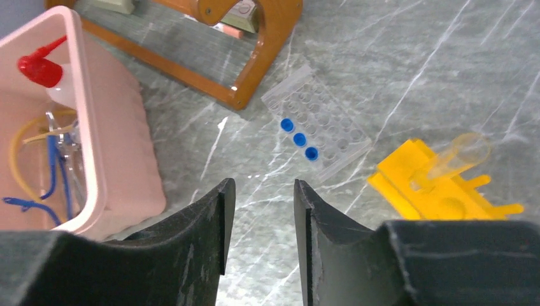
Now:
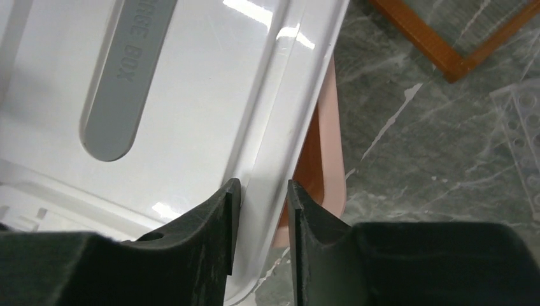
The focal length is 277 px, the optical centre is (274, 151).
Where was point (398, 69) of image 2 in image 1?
[211, 112]
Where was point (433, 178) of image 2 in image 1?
[249, 177]
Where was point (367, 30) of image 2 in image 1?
[188, 96]
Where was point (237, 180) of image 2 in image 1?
moved
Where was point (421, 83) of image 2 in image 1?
[227, 117]
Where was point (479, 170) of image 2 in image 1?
[277, 161]
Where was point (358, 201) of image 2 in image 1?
hidden
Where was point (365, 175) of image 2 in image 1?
[205, 190]
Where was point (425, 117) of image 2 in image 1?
[234, 137]
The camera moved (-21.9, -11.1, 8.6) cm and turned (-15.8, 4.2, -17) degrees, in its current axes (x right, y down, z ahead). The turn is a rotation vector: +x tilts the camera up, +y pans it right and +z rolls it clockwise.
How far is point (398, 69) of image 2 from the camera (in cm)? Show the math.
Match in image 1: (211, 112)
Lens distortion: small
Without the rotation = (211, 112) rotated by (15.8, -4.2, 17) degrees = (211, 6)
Disparity in x = 211 − 398 = -187 px
Pixels from centre = 211 − 274 = -63 px
Depth = (focal length × move right − pixels from centre × move ahead) / disparity = (277 × (-21.9) − (-63) × 8.6) / (-187) = (-6066.3 − (-541.8)) / (-187) = -5524.5 / (-187) = 29.5 cm
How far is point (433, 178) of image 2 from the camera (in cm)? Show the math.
Match in image 1: (249, 177)
Lens distortion: small
Without the rotation = (249, 177) rotated by (15.8, -4.2, 17) degrees = (233, 89)
Disparity in x = 233 − 433 = -200 px
Pixels from centre = 233 − 274 = -41 px
Depth = (focal length × move right − pixels from centre × move ahead) / disparity = (277 × (-21.9) − (-41) × 8.6) / (-200) = (-6066.3 − (-352.6)) / (-200) = -5713.7 / (-200) = 28.6 cm
